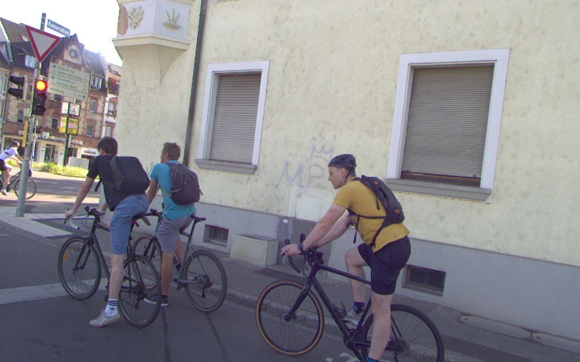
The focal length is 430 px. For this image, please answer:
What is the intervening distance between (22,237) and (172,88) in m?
4.08

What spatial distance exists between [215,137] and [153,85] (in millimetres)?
2136

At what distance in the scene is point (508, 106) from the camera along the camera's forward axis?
6096 mm

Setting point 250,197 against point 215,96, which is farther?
point 215,96

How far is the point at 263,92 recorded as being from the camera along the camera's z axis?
8123mm

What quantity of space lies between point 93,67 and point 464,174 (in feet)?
231

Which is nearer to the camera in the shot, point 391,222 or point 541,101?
point 391,222

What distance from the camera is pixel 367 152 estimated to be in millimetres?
7094

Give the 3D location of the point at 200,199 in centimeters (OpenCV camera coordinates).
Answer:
(-105, 22, 508)

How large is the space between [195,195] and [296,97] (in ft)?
11.3

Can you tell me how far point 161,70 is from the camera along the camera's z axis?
9503 mm

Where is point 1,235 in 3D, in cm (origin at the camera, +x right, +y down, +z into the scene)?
(-527, 97, 782)

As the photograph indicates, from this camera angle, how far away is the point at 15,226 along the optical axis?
898cm

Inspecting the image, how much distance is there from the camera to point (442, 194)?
637cm

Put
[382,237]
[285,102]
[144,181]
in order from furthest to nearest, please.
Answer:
1. [285,102]
2. [144,181]
3. [382,237]

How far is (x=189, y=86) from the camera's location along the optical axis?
918 centimetres

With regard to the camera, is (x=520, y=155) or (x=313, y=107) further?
(x=313, y=107)

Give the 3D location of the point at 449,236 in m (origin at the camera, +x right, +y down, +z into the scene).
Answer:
(2.34, 0.78, 6.38)

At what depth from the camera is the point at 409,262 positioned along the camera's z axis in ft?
11.4

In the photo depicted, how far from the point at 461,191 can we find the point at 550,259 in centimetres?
137

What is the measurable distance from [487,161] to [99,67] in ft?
236

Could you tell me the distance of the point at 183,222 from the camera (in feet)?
16.4

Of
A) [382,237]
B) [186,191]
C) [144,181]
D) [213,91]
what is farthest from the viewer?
[213,91]
